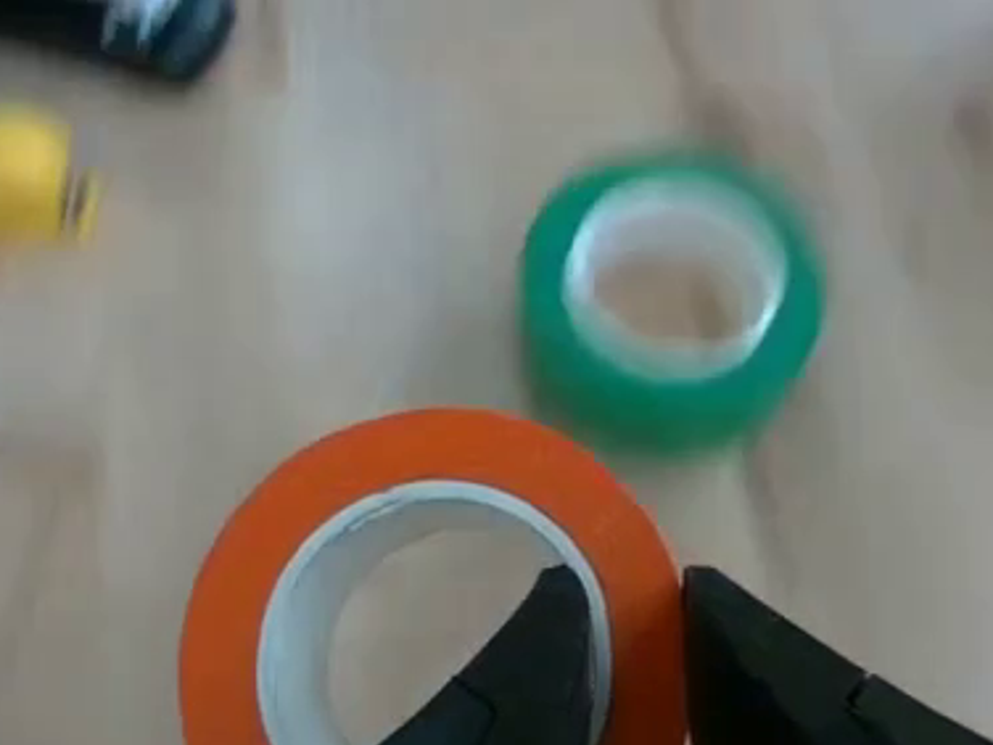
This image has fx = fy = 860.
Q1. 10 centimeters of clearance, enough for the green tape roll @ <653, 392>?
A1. Yes.

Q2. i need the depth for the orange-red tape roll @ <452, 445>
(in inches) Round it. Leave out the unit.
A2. 4

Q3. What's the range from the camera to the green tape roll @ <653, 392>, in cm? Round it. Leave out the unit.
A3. 16

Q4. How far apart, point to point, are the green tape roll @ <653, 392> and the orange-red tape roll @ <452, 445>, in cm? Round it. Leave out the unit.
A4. 6

